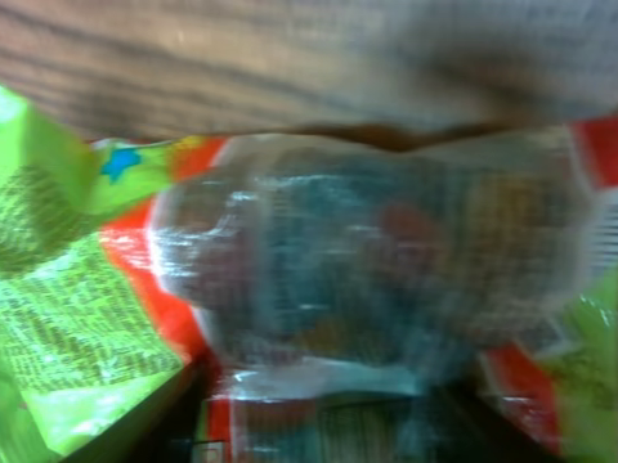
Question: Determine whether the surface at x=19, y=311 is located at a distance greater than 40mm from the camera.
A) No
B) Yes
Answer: B

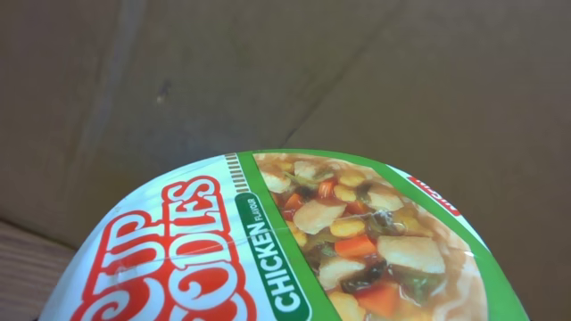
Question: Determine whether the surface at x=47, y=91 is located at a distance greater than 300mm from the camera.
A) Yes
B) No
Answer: B

